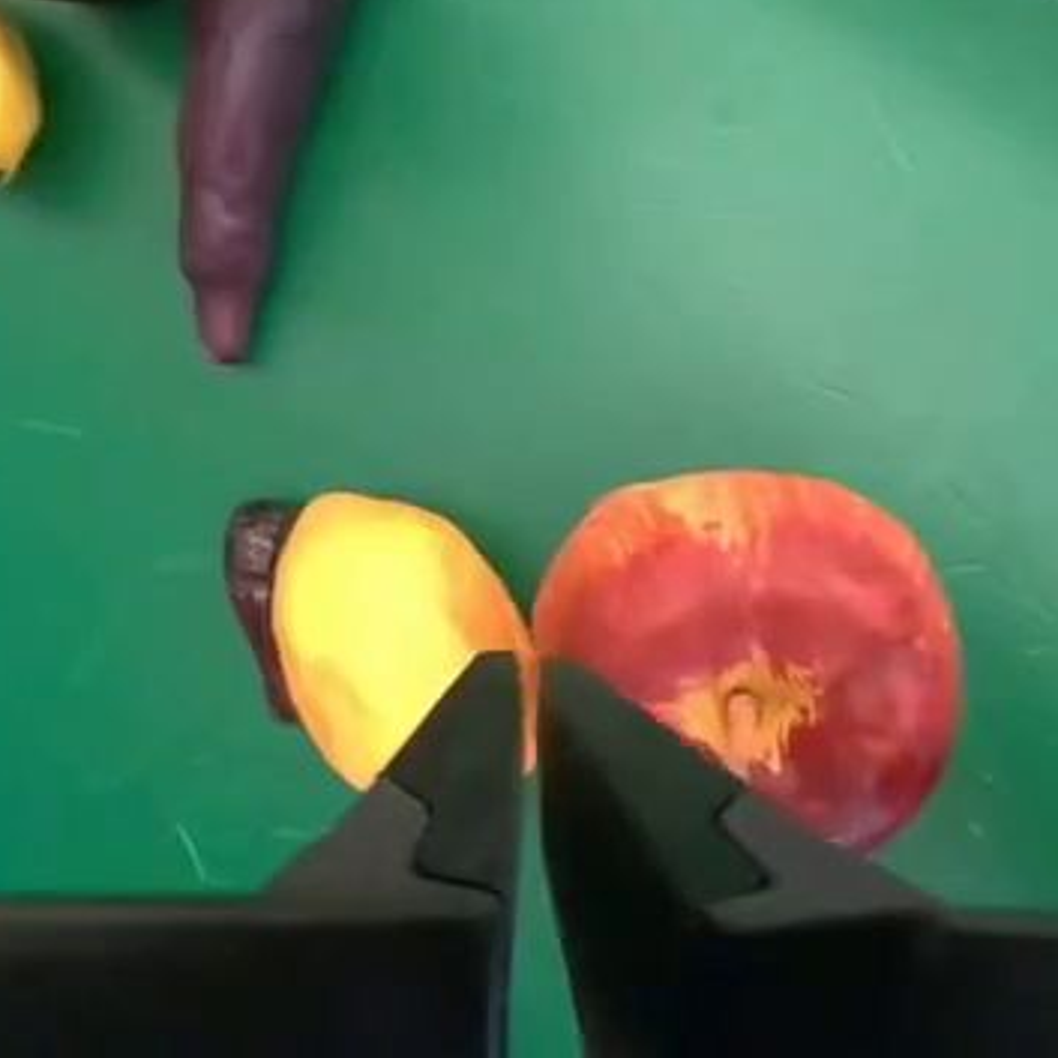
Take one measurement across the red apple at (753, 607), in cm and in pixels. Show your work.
Real size ≈ 6.7 cm
Edge pixels: (597, 507), (955, 738)
Apparent size = √((955 - 597)² + (738 - 507)²) = 426 px
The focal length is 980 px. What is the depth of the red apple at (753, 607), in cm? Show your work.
Depth = focal length · real size / apparent size = 980 · 6.7 / 426 = 15.4 cm
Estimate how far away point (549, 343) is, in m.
0.24
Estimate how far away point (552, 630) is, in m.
0.17
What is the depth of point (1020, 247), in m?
0.20
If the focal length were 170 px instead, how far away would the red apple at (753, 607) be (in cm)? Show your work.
Depth = focal length · real size / apparent size = 170 · 6.7 / 426 = 2.7 cm
